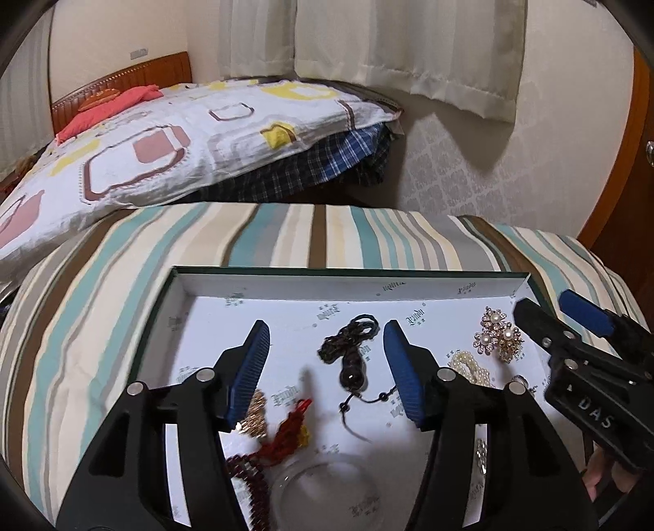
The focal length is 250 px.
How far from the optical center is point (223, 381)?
73mm

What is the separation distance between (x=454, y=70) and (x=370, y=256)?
63.5 centimetres

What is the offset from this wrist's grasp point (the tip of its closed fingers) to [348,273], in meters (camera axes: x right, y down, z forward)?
(0.016, -0.028, 0.053)

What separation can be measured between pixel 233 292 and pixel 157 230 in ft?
0.531

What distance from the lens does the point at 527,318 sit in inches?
4.29

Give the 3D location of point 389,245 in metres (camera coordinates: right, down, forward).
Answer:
(0.060, -0.017, 0.240)

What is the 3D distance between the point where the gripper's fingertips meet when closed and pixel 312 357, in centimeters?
4.8

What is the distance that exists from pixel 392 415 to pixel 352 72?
0.876 m

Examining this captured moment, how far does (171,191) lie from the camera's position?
0.385 m

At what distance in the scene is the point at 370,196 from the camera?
1036mm

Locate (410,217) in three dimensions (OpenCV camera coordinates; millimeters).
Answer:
(111, -61, 320)

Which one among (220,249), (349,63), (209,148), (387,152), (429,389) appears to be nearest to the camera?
(429,389)

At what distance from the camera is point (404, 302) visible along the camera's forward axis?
202 mm

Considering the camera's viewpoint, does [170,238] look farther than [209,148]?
No

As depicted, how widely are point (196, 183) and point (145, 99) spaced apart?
1.590m

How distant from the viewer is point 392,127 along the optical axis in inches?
28.83

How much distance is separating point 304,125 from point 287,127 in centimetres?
4.6

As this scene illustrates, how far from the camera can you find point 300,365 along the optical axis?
0.529 ft

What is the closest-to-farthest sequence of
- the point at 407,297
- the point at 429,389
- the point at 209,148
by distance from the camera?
the point at 429,389, the point at 407,297, the point at 209,148

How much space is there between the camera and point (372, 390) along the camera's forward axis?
0.151 meters

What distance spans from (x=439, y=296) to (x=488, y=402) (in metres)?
0.150

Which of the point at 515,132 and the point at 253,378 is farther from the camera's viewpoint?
the point at 515,132

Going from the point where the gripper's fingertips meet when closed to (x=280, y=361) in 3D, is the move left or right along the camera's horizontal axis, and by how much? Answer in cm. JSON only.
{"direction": "left", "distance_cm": 3.2}

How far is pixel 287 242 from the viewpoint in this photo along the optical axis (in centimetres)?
24.2

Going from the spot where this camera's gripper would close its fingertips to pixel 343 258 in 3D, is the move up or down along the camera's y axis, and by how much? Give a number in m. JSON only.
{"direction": "up", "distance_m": 0.039}

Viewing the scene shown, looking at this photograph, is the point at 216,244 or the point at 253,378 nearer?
the point at 253,378

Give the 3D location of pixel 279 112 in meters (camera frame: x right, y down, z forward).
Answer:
(-0.121, -0.383, 0.552)
